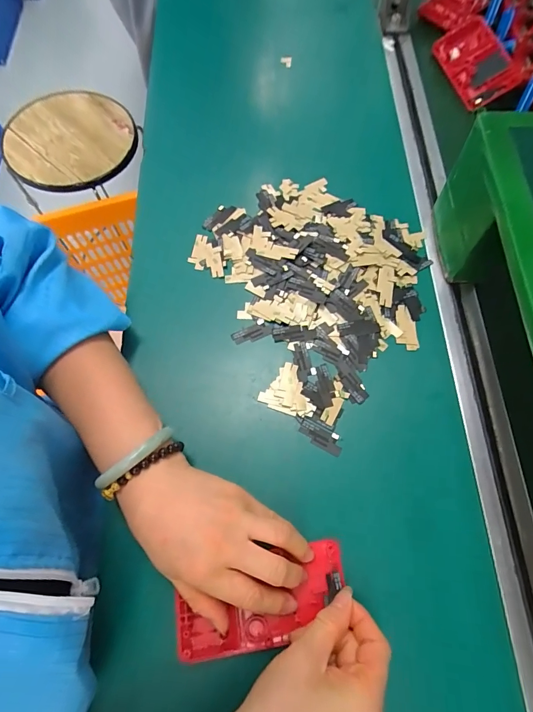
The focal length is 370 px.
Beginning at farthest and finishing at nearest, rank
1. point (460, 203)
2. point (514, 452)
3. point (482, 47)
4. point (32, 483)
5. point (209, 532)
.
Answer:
point (482, 47) → point (460, 203) → point (514, 452) → point (209, 532) → point (32, 483)

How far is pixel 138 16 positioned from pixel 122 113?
0.178m

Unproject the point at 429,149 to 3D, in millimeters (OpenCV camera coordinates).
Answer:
(180, -225, 415)

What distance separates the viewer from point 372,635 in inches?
8.98

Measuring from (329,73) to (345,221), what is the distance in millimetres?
538

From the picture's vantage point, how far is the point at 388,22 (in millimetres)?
502

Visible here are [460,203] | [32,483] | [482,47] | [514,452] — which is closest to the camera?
[32,483]

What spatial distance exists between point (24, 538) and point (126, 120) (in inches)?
38.04

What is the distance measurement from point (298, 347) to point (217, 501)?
157 mm

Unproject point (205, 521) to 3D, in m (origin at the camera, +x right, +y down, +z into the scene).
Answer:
(-0.039, 0.109, 0.242)

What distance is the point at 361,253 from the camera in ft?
1.230

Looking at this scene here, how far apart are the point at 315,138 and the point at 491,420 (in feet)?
2.914

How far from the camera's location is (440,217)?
0.364 m

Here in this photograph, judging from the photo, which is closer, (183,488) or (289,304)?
(183,488)

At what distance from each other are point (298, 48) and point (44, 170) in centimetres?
57.8

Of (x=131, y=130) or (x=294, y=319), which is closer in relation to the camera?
(x=294, y=319)

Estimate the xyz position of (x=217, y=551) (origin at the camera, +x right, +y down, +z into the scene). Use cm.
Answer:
(-3.1, 12.6, 23.4)

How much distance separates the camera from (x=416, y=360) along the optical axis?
1.104 ft

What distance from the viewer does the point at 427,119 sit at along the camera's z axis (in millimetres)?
440

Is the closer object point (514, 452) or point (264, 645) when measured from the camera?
point (264, 645)

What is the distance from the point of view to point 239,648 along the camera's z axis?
0.252m

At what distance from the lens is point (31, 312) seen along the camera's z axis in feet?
0.961

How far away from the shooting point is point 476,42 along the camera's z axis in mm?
461
